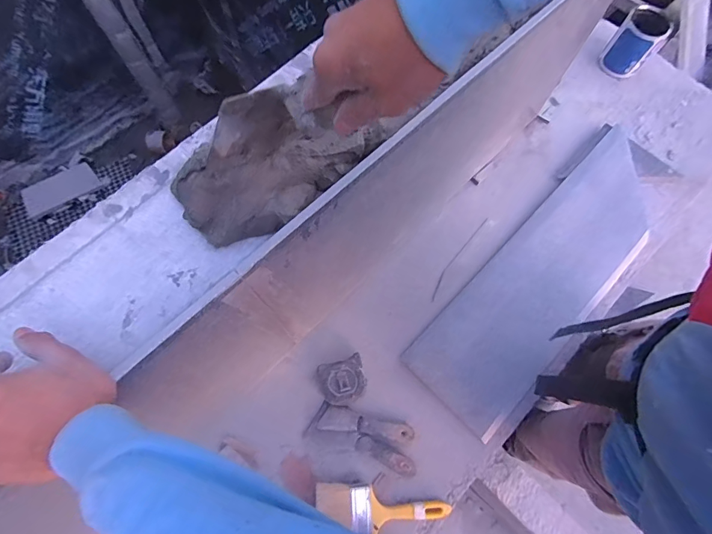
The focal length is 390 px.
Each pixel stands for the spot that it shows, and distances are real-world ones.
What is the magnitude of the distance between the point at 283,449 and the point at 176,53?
1774 mm

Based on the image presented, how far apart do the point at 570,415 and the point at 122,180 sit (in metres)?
1.817

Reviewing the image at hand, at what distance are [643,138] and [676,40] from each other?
1.444 m

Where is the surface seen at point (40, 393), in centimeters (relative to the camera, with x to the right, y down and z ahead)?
(-23.4, 9.4, 29.3)

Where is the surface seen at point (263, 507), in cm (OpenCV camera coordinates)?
(-6.2, 16.0, 26.2)

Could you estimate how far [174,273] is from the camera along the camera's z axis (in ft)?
1.348

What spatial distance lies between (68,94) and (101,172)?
1.010 ft

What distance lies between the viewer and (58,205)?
1591 mm

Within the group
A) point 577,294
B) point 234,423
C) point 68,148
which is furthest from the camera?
point 68,148

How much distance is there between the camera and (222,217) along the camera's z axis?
394 millimetres

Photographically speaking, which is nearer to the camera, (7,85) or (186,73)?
(7,85)

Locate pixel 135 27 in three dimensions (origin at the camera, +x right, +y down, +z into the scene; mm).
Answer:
(-824, -893, 1472)

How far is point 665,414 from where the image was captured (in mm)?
314

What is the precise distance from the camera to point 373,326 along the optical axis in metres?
0.785

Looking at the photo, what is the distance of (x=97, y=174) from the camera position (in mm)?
1665

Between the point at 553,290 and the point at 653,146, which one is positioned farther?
the point at 653,146

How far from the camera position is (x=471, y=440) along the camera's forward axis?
72.2cm

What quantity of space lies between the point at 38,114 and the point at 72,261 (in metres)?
1.513

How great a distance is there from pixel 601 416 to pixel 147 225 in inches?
24.08

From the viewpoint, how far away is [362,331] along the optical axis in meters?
0.780

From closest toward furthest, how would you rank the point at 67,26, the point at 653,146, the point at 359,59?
the point at 359,59
the point at 653,146
the point at 67,26

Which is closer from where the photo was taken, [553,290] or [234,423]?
[234,423]

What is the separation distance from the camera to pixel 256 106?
351mm
